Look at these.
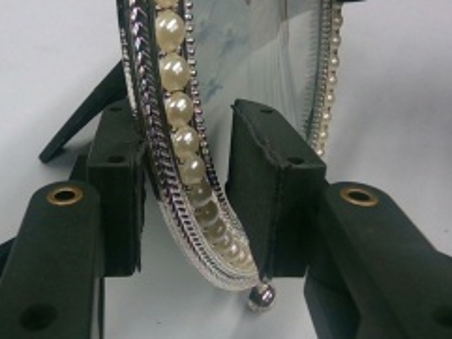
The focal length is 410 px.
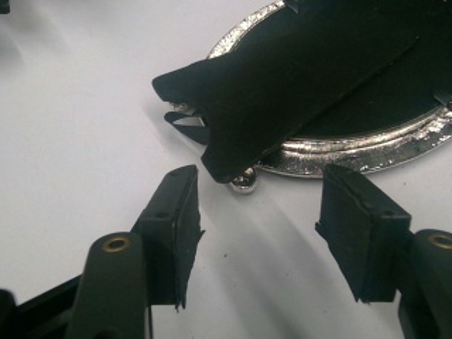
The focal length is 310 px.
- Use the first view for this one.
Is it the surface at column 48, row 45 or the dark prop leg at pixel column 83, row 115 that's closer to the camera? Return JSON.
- {"value": "dark prop leg at pixel column 83, row 115"}
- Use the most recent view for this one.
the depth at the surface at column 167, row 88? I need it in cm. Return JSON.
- {"value_cm": 14.5}
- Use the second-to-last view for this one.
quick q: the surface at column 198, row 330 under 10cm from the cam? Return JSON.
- {"value": false}
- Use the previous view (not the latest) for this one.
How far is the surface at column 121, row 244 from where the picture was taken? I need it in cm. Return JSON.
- {"value_cm": 8.3}
